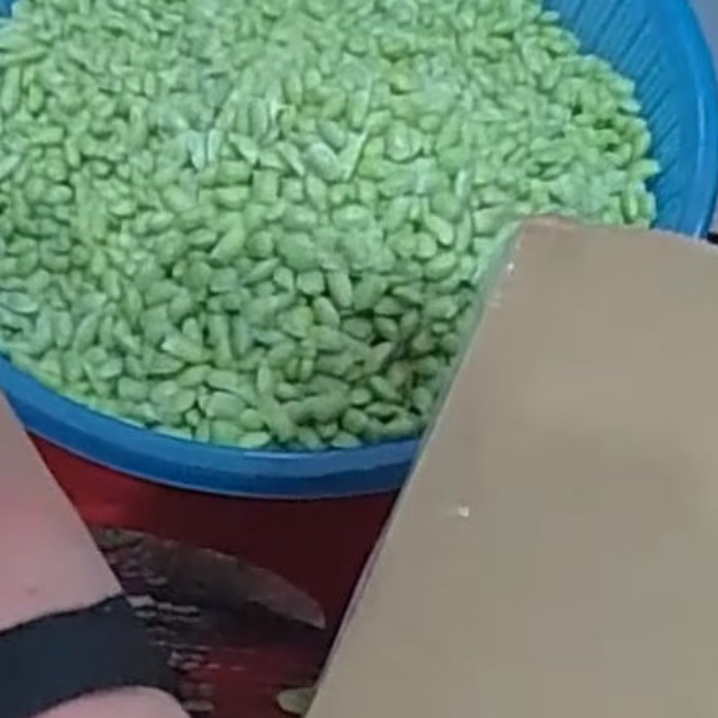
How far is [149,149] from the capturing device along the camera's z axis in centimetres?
51.4

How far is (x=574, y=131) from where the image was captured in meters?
0.579

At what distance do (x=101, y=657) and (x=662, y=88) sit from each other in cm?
45.1

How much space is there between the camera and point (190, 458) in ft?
1.479

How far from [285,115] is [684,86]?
22.3 cm

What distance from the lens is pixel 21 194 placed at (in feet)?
1.771

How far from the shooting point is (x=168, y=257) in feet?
1.597

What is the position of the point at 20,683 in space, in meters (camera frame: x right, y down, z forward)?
(-0.076, 0.073, 0.238)

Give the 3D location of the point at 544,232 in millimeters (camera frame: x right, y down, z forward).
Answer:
(57, -39, 349)

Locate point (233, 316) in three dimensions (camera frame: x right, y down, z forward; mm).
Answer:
(-55, -18, 477)

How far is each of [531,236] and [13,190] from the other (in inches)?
11.72

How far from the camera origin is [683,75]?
1.896ft

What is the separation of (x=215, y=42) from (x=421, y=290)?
17.4 centimetres

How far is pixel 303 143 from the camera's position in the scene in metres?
0.468

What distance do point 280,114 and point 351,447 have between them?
0.473 ft

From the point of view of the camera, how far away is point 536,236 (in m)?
0.349

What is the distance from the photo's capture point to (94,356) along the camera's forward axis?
1.612 feet
